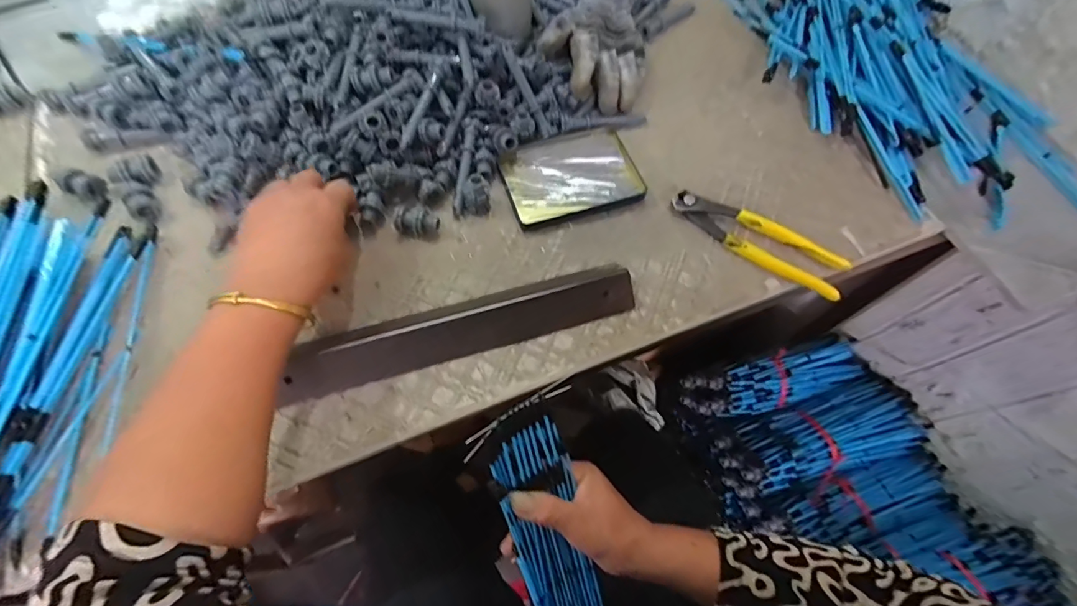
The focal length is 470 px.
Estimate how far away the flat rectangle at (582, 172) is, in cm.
47.3
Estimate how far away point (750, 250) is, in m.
0.434
